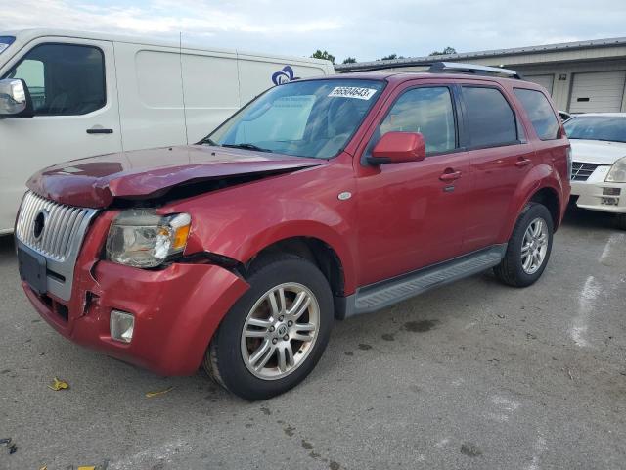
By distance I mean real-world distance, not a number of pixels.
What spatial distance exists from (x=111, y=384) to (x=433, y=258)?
2288 mm

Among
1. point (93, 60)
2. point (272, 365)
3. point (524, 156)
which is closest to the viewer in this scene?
point (272, 365)

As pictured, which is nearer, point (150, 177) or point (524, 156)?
point (150, 177)

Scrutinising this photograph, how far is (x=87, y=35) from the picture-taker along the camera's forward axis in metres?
5.48

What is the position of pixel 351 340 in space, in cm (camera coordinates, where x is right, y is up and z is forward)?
(27, -74, 363)

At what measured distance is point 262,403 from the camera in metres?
2.82

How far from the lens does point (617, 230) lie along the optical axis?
23.9ft

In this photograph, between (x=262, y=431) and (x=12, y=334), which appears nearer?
(x=262, y=431)

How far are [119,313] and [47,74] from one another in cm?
395

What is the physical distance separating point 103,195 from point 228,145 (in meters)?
1.43

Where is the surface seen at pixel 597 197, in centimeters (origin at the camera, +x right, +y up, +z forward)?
(385, 51, 698)

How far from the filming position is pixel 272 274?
8.75 ft

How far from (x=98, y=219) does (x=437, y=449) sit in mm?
1954

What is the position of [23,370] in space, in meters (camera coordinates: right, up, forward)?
(-1.72, -0.81, 3.07)

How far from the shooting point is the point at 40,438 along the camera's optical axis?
2467 mm

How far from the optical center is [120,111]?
5.84 metres

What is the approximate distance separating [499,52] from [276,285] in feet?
69.4

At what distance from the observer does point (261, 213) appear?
2.61 metres

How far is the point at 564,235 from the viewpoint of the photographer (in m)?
6.93

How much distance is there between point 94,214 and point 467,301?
3169 millimetres

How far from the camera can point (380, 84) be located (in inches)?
137

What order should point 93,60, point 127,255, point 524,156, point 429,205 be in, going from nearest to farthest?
point 127,255 → point 429,205 → point 524,156 → point 93,60

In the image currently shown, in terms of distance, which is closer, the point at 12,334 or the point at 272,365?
the point at 272,365
